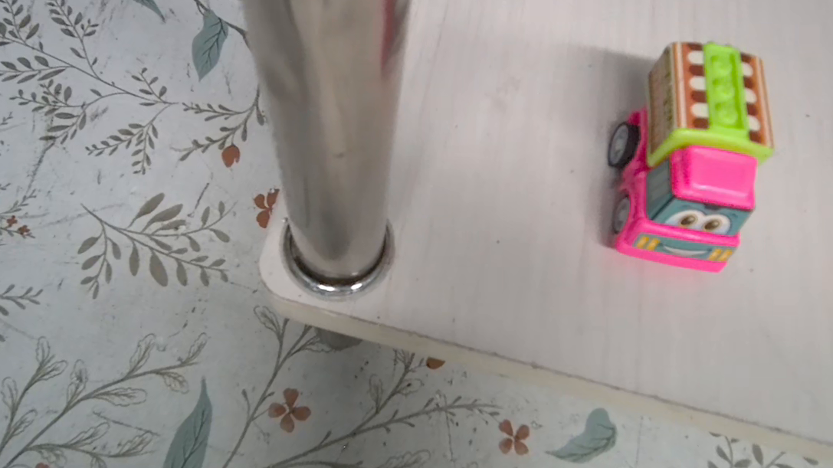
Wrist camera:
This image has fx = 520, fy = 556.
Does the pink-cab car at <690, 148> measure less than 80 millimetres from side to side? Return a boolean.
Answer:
True
